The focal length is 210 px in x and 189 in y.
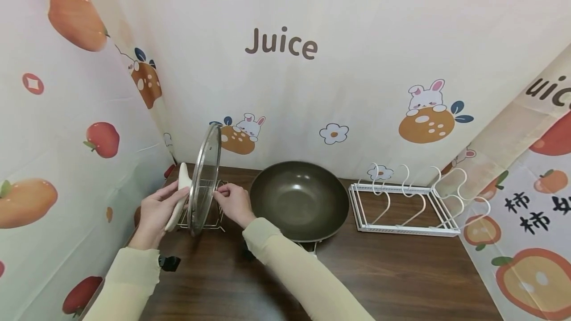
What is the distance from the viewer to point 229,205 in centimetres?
46.7

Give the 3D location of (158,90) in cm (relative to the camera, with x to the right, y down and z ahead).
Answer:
(-37.6, -23.0, 61.2)

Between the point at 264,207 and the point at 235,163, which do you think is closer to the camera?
the point at 264,207

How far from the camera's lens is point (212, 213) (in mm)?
660

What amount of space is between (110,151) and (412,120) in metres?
0.818

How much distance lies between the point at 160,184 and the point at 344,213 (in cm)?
62.5

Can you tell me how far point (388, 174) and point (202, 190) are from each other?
2.107ft

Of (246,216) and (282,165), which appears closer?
(246,216)

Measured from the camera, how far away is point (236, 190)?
0.498m

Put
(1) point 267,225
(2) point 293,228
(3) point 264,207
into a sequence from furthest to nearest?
(3) point 264,207
(2) point 293,228
(1) point 267,225

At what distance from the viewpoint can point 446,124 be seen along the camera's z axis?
0.572 meters

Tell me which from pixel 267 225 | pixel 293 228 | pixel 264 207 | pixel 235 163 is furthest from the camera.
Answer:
pixel 235 163

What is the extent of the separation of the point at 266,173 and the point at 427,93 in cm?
50.8

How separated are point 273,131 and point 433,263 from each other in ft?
2.093

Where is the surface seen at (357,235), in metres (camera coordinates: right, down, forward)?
(0.224, 0.257, 0.644)

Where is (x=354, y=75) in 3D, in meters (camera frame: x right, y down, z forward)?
(0.162, -0.221, 0.482)

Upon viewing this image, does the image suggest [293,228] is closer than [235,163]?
Yes

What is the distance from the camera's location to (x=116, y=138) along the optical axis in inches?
21.25

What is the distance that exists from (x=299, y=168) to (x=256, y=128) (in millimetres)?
204

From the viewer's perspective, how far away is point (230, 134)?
65.9 centimetres

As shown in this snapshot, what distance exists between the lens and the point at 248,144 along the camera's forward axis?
67.1 centimetres

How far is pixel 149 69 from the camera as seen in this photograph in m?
0.566

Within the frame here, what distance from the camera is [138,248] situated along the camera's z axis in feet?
1.237
